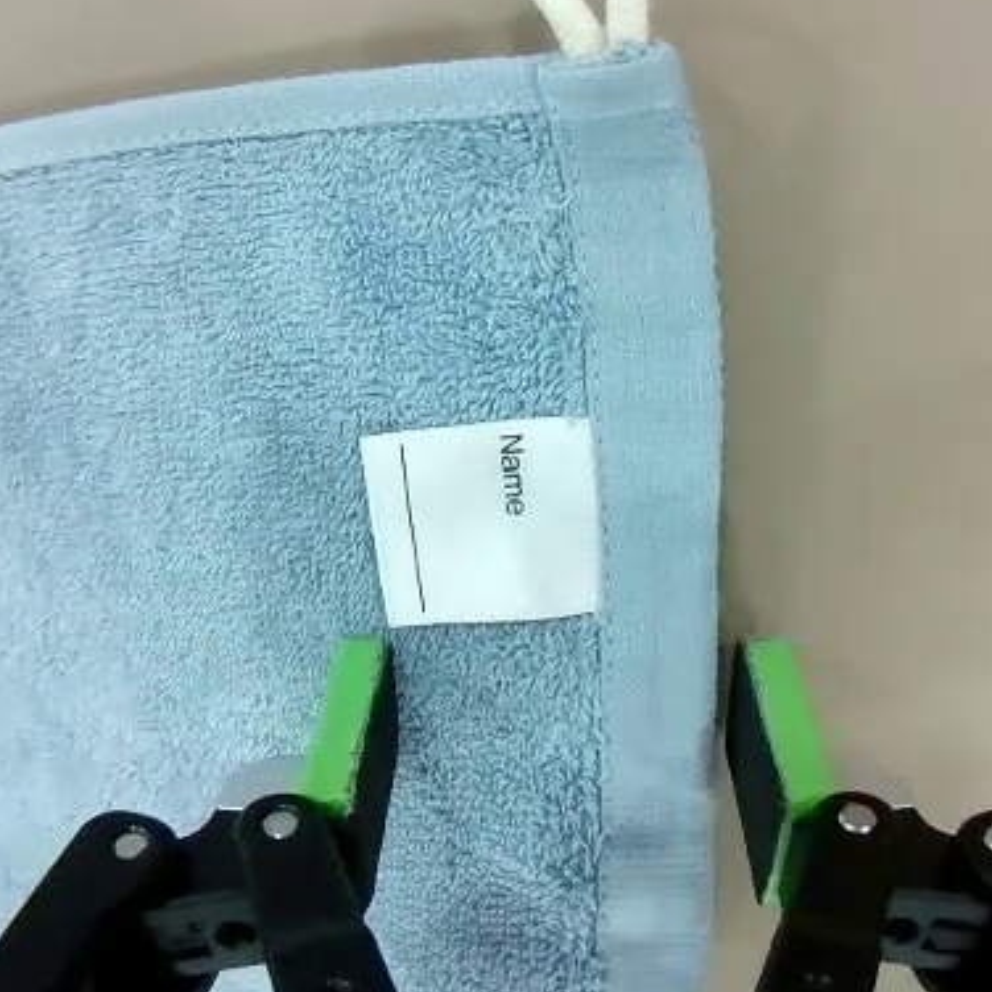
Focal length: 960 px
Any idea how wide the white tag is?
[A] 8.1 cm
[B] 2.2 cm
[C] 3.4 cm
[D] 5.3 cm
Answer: C
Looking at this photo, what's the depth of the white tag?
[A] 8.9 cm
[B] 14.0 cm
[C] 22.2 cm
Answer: B
